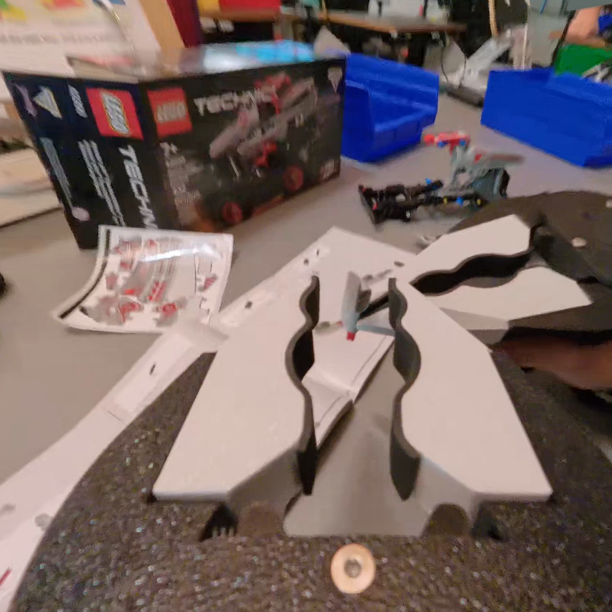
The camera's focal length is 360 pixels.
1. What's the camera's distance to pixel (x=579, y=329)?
Approx. 13.7cm
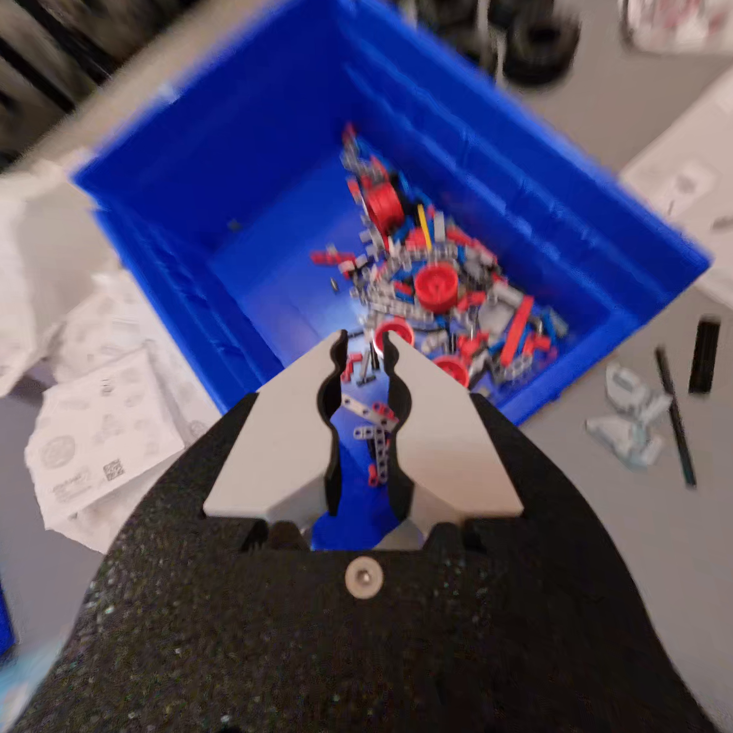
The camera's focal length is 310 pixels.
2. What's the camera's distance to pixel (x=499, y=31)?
Approx. 28.0cm
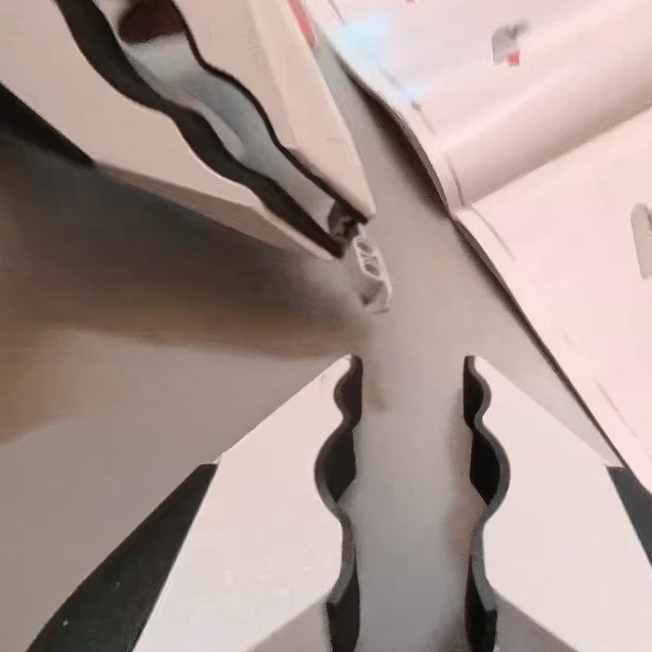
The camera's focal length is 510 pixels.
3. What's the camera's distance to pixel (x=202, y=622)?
Approx. 6.5cm
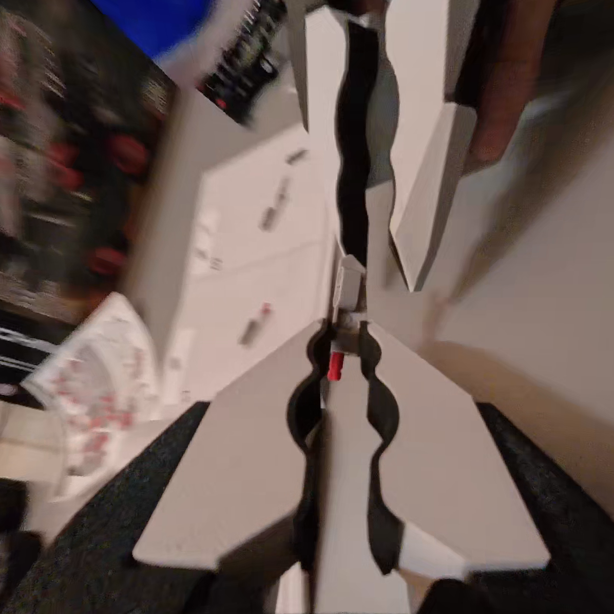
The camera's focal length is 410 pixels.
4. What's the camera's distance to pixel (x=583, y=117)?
Approx. 18.0cm
